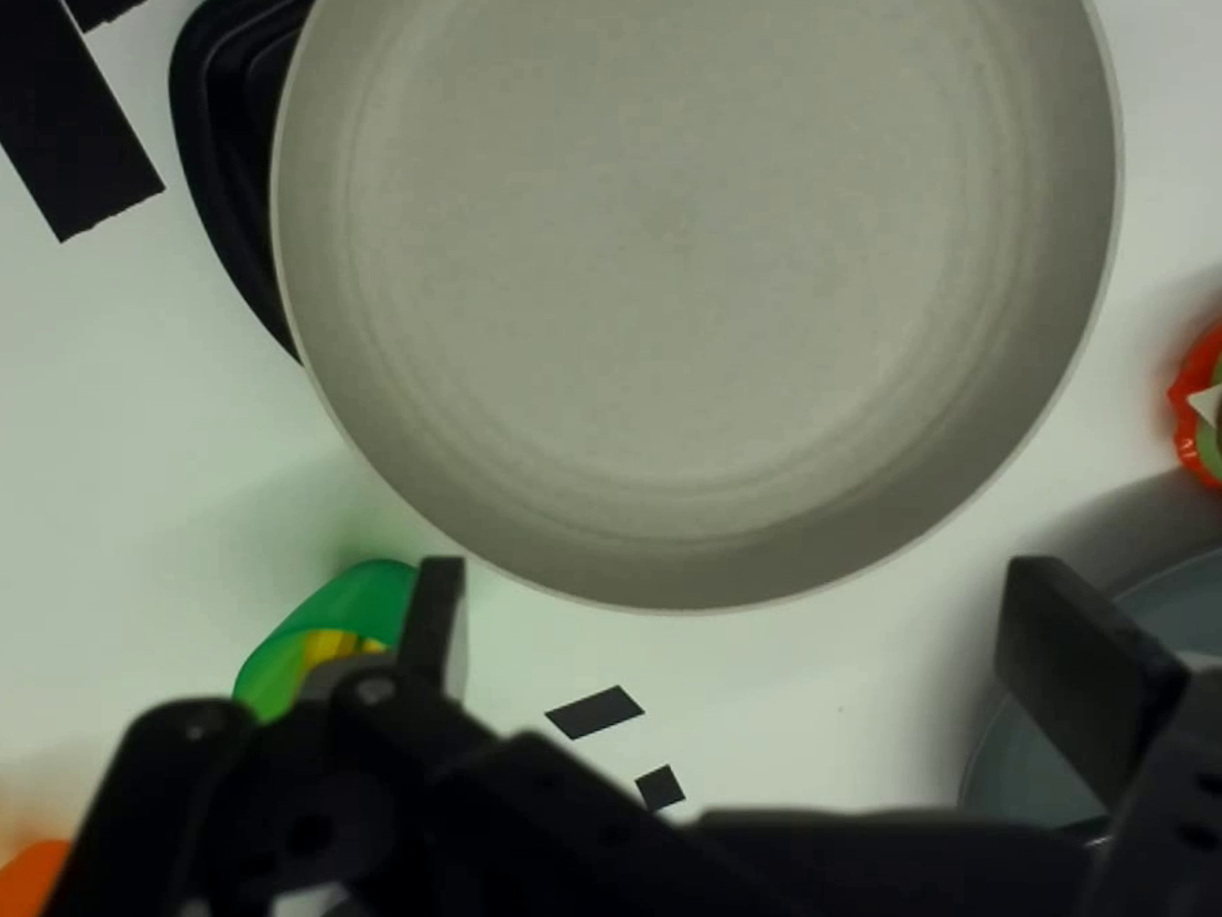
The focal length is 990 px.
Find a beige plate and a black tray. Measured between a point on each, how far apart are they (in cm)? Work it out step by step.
Beige plate: at (697, 208), depth: about 32.9 cm
Black tray: at (241, 33), depth: about 32.1 cm
Gap across the image: about 15.9 cm
Depth gap = 32.9 - 32.1 = 0.8 cm
Total distance = sqrt(gap across the image^2 + depth gap^2) = sqrt(15.9^2 + 0.8^2) = 15.9 cm
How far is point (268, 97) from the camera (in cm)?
33.9
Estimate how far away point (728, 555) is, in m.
0.338
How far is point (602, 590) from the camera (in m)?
0.330
